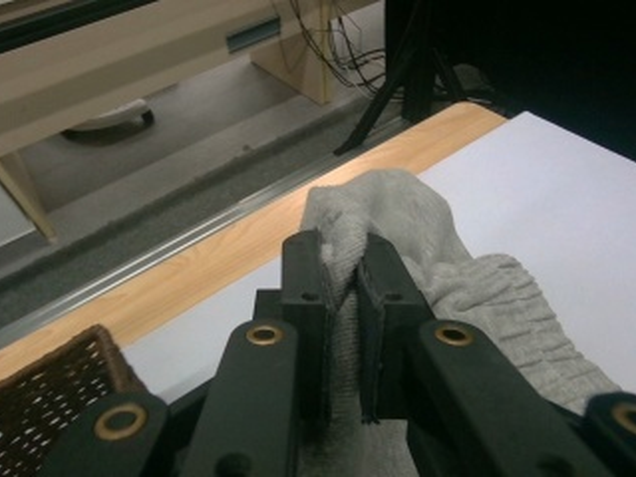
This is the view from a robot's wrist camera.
Which is farther out, the point at column 619, row 158 or the point at column 48, row 167? -> the point at column 48, row 167
Say which is more distant from the camera: the point at column 535, row 169 or the point at column 408, row 40. -> the point at column 408, row 40
is the camera less than 2 metres away from the point at column 116, row 247 -> yes
Find the distance between the point at column 102, row 100 and the camera. Roughly is fine. -> around 1.3 metres
